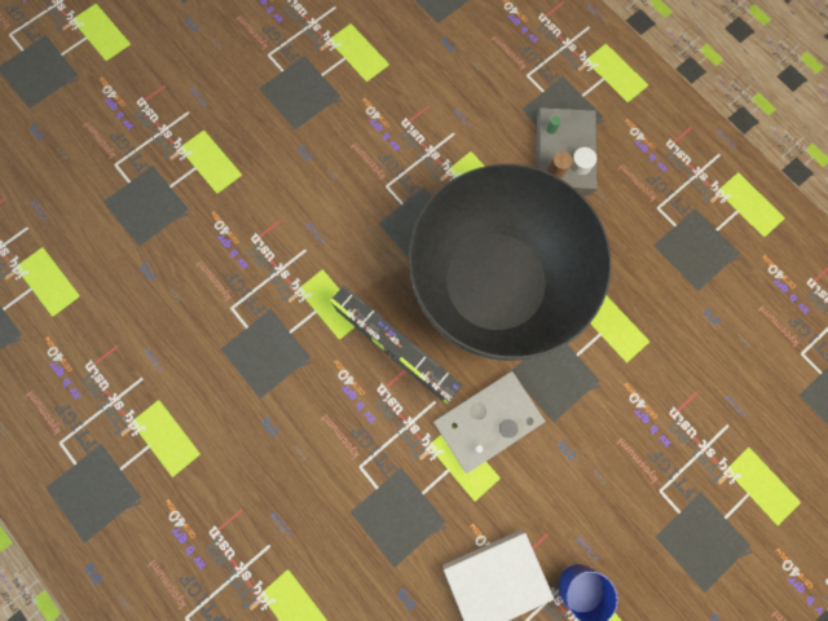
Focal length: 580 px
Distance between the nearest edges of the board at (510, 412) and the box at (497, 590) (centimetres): 9.5
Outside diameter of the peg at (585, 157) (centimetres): 3.2
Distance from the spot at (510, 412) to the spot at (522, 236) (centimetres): 25.4
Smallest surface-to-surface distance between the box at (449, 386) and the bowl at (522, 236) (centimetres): 3.2
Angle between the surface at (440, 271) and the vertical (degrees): 48
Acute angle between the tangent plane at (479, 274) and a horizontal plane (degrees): 0
